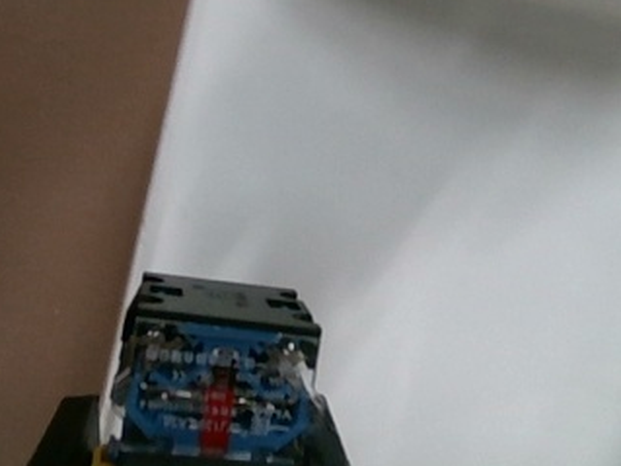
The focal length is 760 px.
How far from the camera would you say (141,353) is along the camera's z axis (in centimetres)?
13.6

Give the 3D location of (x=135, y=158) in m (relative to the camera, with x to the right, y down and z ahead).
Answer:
(-0.078, -0.033, 0.329)

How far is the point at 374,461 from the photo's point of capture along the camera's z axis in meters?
0.321

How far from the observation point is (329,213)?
1.046 feet

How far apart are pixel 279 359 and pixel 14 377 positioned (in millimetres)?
245

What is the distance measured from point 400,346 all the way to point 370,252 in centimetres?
4.0

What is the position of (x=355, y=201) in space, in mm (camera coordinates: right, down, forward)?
(18, -14, 319)

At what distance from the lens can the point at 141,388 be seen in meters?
0.135

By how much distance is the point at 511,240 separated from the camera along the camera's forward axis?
1.057ft

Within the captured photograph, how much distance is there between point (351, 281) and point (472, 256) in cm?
5.1

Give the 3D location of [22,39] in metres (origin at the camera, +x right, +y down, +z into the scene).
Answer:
(-0.122, -0.081, 0.303)

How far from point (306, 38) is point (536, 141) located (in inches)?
4.14

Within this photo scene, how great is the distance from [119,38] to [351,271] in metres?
0.140

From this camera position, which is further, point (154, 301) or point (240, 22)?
point (240, 22)

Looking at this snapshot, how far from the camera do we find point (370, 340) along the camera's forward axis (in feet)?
1.061

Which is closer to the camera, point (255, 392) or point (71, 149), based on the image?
point (255, 392)

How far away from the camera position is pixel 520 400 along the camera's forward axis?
0.324m

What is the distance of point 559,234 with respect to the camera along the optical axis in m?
0.321

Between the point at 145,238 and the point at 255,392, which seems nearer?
the point at 255,392

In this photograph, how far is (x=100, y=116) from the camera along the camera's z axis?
12.60 inches

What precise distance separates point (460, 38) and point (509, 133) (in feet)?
0.148
